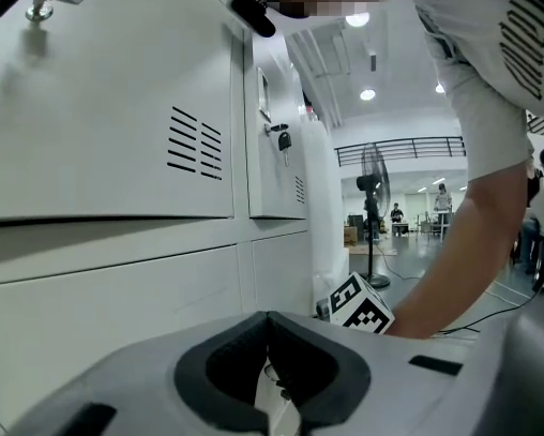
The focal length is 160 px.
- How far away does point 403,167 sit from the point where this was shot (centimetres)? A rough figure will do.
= 459
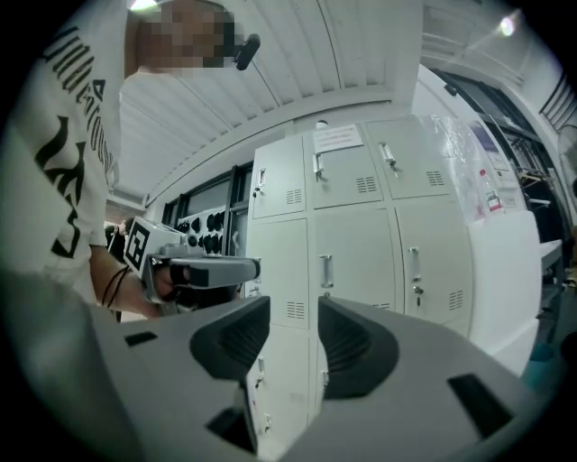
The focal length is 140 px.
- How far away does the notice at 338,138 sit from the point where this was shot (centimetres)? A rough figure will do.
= 54
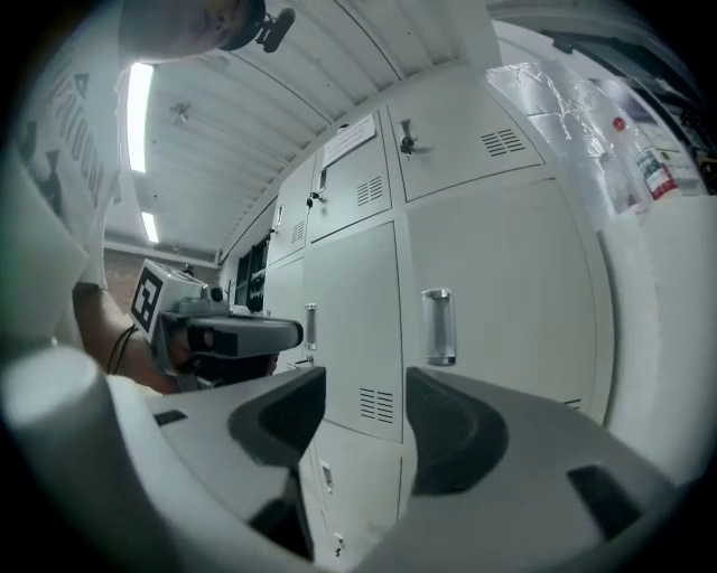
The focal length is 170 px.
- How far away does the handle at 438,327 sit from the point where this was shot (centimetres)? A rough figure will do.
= 23
